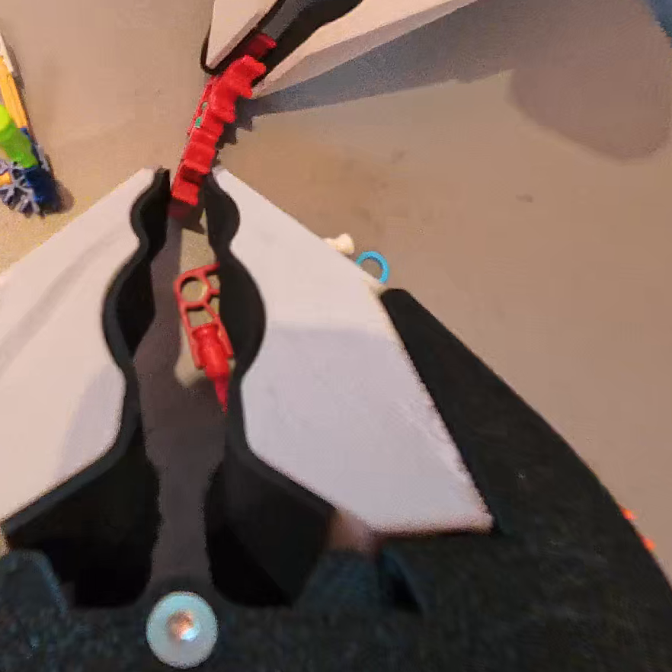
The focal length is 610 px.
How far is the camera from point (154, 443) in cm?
15.2

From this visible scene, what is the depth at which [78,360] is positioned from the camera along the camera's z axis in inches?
3.08

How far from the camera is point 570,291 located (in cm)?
18.5

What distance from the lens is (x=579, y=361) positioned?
0.18m
